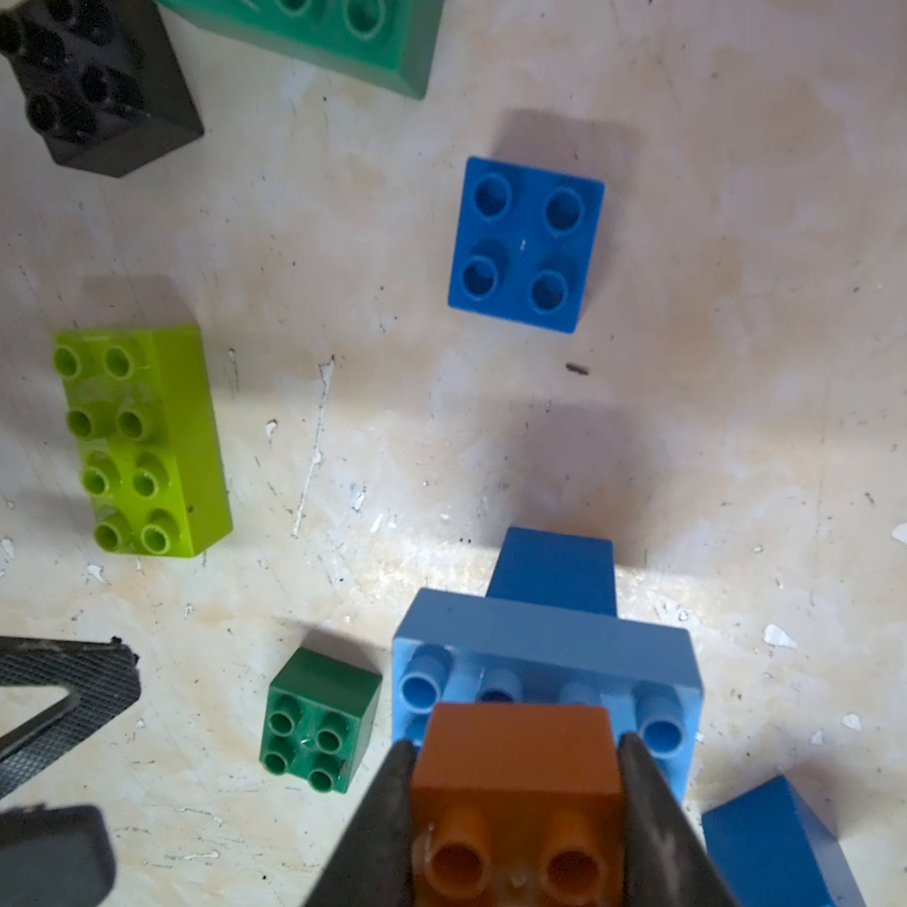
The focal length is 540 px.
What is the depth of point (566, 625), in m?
0.119
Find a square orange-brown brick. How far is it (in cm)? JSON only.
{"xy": [515, 781], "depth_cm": 7.9}
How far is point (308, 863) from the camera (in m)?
0.220
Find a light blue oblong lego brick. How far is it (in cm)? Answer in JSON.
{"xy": [626, 664], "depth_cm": 10.9}
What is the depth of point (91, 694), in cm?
14.5
